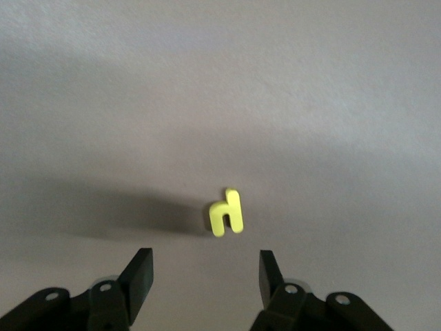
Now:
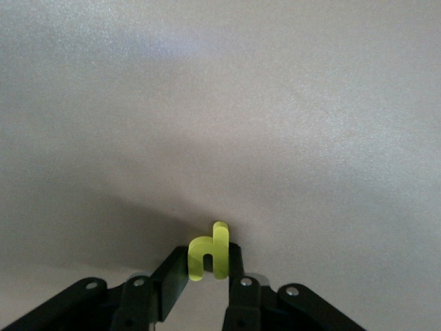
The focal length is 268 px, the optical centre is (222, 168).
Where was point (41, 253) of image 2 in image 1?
[85, 235]
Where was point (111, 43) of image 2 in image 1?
[120, 62]
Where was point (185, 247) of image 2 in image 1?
[197, 213]
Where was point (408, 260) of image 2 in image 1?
[368, 198]
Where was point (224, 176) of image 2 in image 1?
[220, 153]
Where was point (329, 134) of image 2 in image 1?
[294, 109]
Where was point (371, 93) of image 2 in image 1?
[320, 74]
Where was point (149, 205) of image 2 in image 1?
[165, 184]
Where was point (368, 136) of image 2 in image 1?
[323, 107]
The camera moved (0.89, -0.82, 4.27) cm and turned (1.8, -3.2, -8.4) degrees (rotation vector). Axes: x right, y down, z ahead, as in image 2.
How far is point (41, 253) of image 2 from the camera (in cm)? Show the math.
In image 1: (85, 235)
Lens distortion: small
With the camera's turn undone = (85, 235) rotated by (-1.8, 3.2, 8.4) degrees = (94, 223)
Disparity in x = 94 - 41 = 53 px
Pixels from centre = 94 - 222 = -128 px
Depth = (focal length * move right - pixels from centre * move ahead) / disparity = (268 * 0.89 - (-128) * 4.27) / 53 = (238.52 - (-546.56)) / 53 = 785.08 / 53 = 14.8 cm
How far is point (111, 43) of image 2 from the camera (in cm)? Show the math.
In image 1: (120, 62)
Lens distortion: small
With the camera's turn undone = (120, 62) rotated by (-1.8, 3.2, 8.4) degrees = (153, 61)
Disparity in x = 153 - 111 = 42 px
Pixels from centre = 153 - 222 = -69 px
Depth = (focal length * move right - pixels from centre * move ahead) / disparity = (268 * 0.89 - (-69) * 4.27) / 42 = (238.52 - (-294.63)) / 42 = 533.15 / 42 = 12.7 cm
